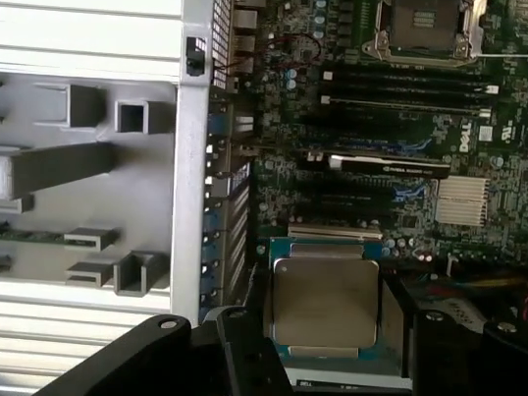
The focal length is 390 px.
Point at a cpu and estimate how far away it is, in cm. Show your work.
Position in the image: (325, 300)
Opposite edges: (323, 238), (323, 356)
Size in the image = 356 - 238 = 118 px
True size ~ 4.9 cm
Depth = focal length * true size / size in the image = 390 * 4.9 / 118 = 16.2 cm
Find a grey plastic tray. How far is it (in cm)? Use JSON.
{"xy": [80, 175], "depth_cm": 33.3}
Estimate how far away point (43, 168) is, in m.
0.28
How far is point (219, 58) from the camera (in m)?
0.28
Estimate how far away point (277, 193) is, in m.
0.36
